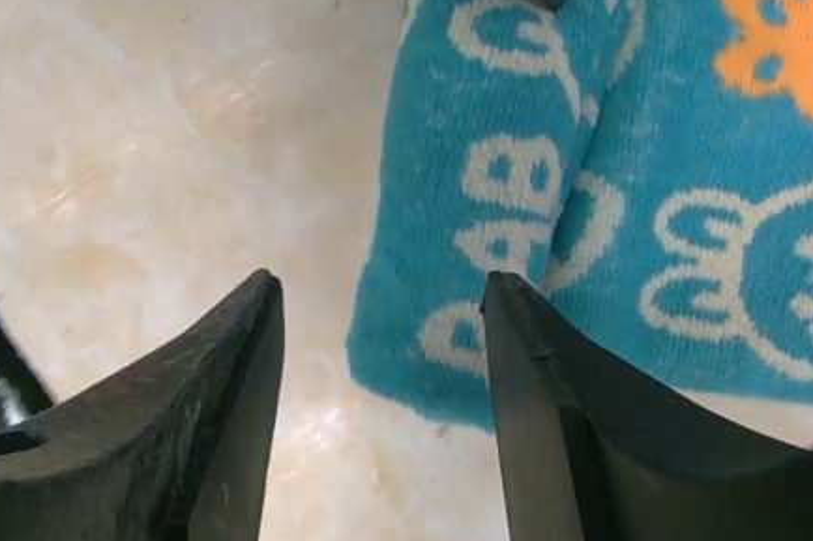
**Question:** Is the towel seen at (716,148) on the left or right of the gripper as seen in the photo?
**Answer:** right

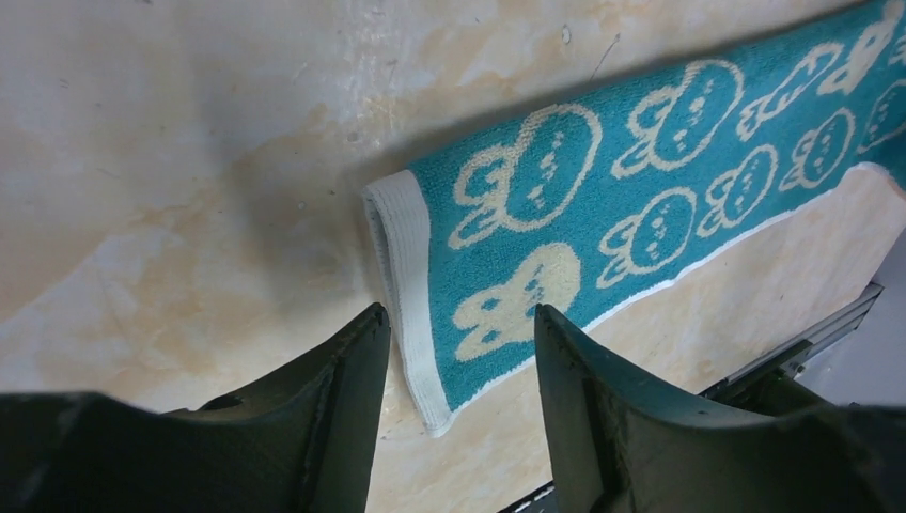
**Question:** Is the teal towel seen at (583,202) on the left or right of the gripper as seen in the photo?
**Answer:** right

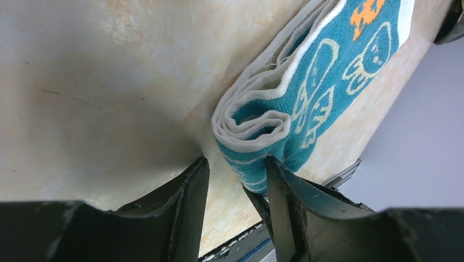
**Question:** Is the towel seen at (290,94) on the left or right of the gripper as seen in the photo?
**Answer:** right

